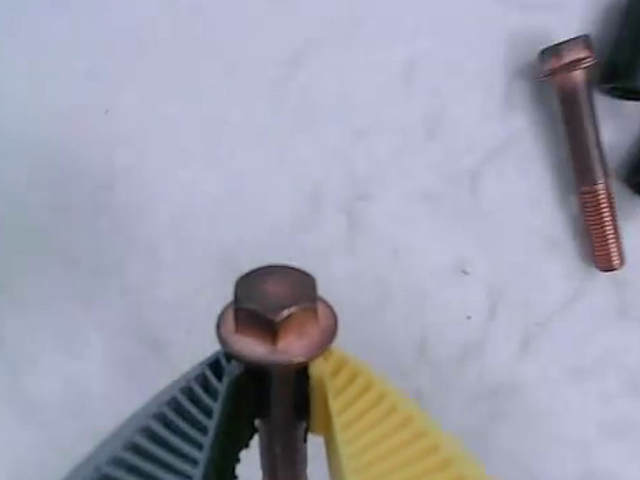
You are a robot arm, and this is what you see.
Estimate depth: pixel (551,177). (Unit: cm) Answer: 20.4 cm from the camera.
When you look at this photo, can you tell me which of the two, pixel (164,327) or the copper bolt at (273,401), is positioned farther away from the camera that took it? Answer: Pixel (164,327) lies farther out.
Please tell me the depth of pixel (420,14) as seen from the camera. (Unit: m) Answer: The depth is 0.200 m.
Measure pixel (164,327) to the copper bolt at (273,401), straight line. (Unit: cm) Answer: Estimated: 9.7 cm.
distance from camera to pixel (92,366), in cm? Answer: It's about 20.2 cm away.
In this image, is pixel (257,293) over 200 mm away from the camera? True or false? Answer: false
